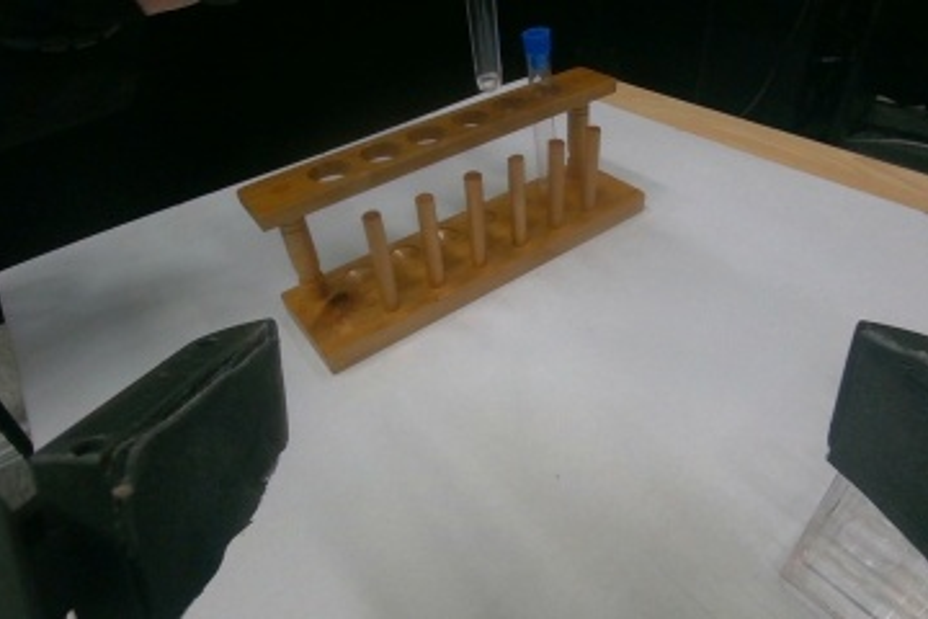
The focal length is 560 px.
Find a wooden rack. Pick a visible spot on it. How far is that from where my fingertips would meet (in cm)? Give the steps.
Where the fingertips would meet: at (543, 341), depth ≈ 11.2 cm
Wooden rack: at (357, 305), depth ≈ 31.8 cm
Forward = object depth - fingertip depth = 31.8 - 11.2 = 20.6 cm
Right of the fingertips ≈ -8.9 cm
Down from the fingertips ≈ -0.8 cm
Total distance = √(forward² + right² + down²) = √(20.6² + (-8.9)² + (-0.8)²) = 22.5 cm
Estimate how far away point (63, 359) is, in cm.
32.2
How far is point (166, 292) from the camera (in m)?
0.365
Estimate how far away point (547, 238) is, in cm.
35.4
